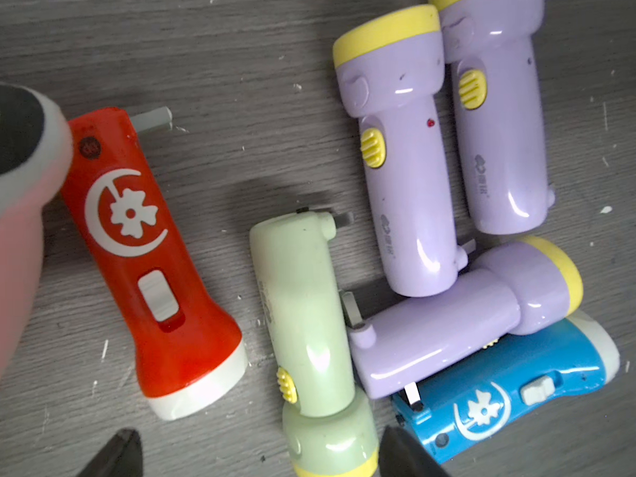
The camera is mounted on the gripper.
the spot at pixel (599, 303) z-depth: 28.6 cm
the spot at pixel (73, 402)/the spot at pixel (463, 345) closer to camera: The spot at pixel (73, 402)
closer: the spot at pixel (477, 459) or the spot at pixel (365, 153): The spot at pixel (365, 153)
